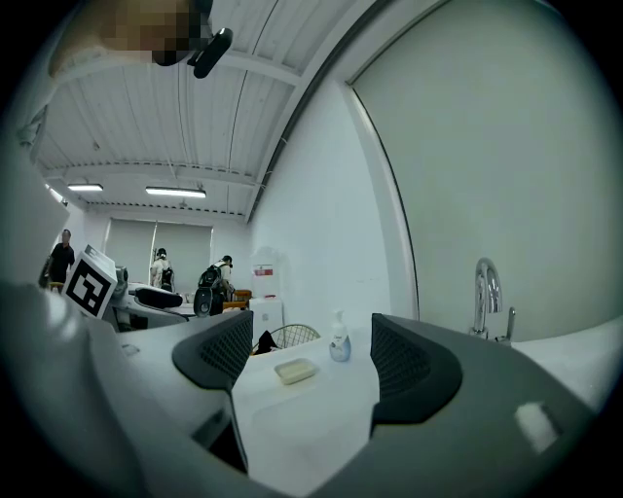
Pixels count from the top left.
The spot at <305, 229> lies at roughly 101.0 centimetres from the camera.
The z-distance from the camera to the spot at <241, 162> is 207.2 centimetres.
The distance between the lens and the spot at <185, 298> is 299.8 centimetres.
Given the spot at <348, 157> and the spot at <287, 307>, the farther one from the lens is the spot at <287, 307>.
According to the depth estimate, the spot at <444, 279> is 39.8 centimetres from the camera.
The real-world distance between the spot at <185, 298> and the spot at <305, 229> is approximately 410.3 centimetres.
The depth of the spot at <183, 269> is 313.2 centimetres.
